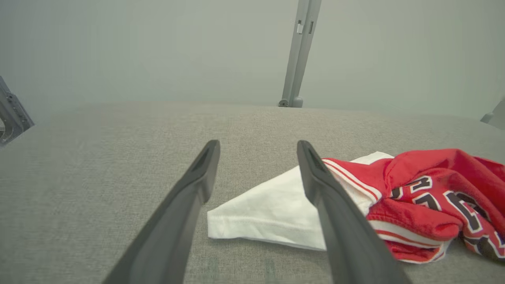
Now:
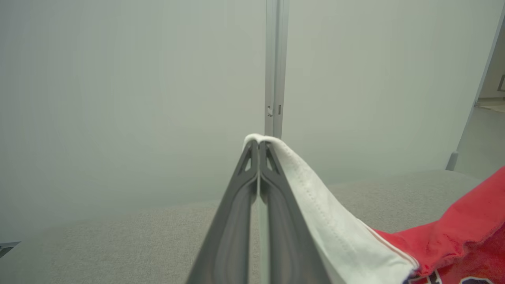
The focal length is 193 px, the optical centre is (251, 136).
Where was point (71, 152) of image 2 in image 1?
[93, 43]
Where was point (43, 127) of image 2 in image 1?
[64, 11]
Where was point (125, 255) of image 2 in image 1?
[146, 123]
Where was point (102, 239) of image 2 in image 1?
[125, 111]
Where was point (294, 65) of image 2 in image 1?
out of view
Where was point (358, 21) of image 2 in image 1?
out of view
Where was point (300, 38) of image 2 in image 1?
out of view
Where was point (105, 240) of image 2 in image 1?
[128, 112]
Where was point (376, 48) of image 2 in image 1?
out of view
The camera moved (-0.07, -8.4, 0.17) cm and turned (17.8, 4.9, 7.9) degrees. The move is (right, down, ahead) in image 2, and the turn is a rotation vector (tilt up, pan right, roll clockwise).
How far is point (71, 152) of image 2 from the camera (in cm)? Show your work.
In image 1: (93, 43)
Lens distortion: too large to triangulate
Estimated depth ≈ 56.9 cm
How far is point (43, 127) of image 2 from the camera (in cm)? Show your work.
In image 1: (64, 11)
Lens distortion: too large to triangulate
Estimated depth ≈ 53.2 cm
